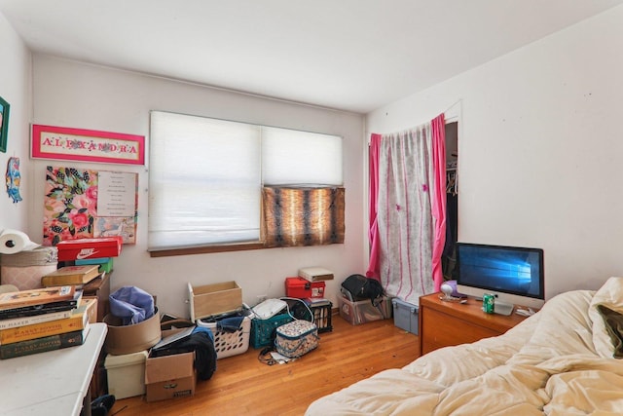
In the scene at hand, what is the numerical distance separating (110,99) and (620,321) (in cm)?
353

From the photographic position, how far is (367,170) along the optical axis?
11.9 ft

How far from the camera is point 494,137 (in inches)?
90.1

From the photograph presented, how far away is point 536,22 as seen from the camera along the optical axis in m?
1.83

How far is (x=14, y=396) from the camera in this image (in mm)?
874

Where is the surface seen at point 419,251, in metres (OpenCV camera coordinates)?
(1.08, 0.44, 2.91)

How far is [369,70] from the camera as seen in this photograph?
2482 mm

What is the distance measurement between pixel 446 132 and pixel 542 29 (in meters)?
1.14

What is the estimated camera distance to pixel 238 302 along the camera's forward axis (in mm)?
2600

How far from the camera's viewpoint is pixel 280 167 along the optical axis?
314cm

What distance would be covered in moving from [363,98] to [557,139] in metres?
1.77

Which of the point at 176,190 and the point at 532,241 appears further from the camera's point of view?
the point at 176,190

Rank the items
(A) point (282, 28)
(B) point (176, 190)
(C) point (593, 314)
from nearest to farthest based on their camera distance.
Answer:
1. (C) point (593, 314)
2. (A) point (282, 28)
3. (B) point (176, 190)

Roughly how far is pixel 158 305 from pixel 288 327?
1183 mm

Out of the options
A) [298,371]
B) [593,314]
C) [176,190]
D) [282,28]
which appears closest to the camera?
[593,314]

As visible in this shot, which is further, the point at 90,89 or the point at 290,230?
the point at 290,230

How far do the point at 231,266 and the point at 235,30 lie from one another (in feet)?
6.67

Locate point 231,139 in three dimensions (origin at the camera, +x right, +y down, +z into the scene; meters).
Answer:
(-0.80, -0.68, 2.89)

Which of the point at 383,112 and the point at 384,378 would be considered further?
the point at 383,112

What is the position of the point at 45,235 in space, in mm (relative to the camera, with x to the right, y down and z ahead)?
(-2029, 208, 2205)

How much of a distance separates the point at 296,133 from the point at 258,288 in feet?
5.68

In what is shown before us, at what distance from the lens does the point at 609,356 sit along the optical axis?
3.77 ft

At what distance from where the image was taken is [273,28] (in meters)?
1.89
